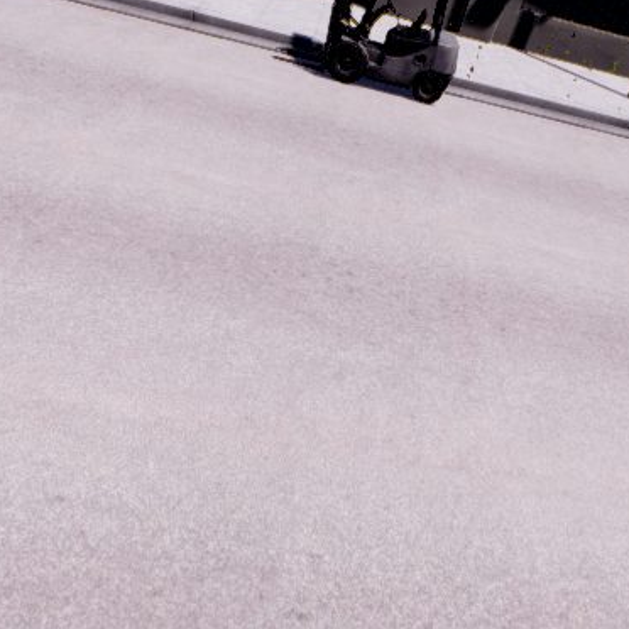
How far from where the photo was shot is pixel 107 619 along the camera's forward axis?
334cm

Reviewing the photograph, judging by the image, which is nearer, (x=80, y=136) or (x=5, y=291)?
(x=5, y=291)

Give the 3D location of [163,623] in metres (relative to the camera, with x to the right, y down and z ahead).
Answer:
(-0.89, 1.85, 3.37)

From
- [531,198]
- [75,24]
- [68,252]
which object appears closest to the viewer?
[68,252]

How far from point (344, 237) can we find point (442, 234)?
1455 mm

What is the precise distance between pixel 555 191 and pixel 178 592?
8283 mm

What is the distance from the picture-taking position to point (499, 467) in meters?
4.58

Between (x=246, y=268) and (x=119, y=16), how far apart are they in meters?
8.04

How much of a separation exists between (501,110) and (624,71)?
21.0 ft

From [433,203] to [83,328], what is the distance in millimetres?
5047

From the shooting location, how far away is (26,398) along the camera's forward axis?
4.35 meters

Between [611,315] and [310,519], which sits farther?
[611,315]

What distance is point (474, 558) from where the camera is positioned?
3.95 meters

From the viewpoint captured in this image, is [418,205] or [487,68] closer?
[418,205]

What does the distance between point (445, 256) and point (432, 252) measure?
181 mm

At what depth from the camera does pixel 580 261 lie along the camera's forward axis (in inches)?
290

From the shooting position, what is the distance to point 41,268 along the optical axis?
5.41m

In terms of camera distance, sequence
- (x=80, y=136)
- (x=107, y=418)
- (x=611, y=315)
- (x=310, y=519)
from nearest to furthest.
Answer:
(x=310, y=519) → (x=107, y=418) → (x=611, y=315) → (x=80, y=136)

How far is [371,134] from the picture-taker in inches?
361

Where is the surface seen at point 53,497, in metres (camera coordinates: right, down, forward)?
(-1.74, 1.23, 3.82)

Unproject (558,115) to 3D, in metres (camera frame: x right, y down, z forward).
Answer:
(5.54, -4.50, 11.72)

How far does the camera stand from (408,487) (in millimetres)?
4300

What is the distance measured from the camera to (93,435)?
13.8 ft
